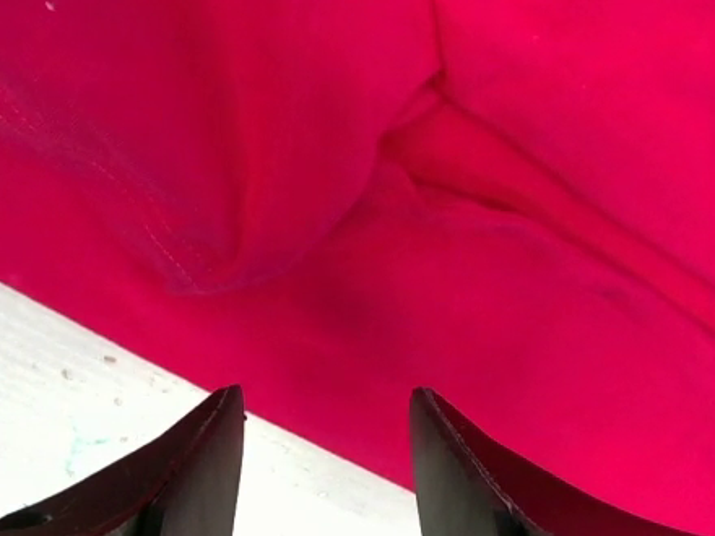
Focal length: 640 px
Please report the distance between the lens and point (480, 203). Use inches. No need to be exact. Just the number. 7
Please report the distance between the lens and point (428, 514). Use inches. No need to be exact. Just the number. 5
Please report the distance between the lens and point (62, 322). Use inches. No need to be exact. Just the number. 7
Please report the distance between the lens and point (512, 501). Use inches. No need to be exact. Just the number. 3
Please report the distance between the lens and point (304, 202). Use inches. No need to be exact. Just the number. 6
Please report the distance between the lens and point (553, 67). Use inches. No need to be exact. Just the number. 7
